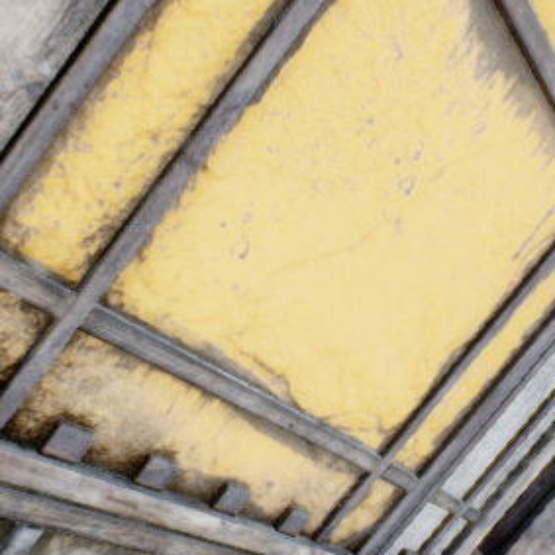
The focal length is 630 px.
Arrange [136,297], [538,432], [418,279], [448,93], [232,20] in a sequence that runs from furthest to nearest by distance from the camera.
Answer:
[538,432], [418,279], [448,93], [136,297], [232,20]

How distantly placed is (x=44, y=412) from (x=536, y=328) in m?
2.45

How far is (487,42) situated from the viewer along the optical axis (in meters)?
2.39

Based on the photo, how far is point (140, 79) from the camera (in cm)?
190

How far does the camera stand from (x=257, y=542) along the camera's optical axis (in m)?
2.86

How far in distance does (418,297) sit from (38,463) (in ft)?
5.48

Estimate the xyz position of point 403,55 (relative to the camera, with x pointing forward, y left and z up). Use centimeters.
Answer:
(225, -44, 76)

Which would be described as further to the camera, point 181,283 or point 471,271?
point 471,271

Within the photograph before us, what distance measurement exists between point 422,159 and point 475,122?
27cm

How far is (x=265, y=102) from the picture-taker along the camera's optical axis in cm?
209

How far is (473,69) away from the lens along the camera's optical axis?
2414 millimetres

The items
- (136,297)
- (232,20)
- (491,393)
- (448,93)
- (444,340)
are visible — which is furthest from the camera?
(491,393)

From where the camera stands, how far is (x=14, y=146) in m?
1.79

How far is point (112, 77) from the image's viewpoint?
186cm

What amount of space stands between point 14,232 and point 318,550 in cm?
217

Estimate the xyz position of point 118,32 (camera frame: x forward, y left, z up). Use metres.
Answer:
(1.79, 0.42, 0.65)

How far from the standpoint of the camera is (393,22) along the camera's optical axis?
2188mm

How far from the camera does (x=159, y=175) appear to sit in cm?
203

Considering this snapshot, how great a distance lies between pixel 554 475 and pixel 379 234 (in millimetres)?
4205

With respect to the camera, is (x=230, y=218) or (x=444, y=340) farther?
(x=444, y=340)

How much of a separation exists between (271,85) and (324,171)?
0.37m

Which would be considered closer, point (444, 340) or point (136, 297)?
point (136, 297)

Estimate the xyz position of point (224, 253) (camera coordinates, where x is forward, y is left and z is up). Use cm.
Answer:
(224, 18, 7)
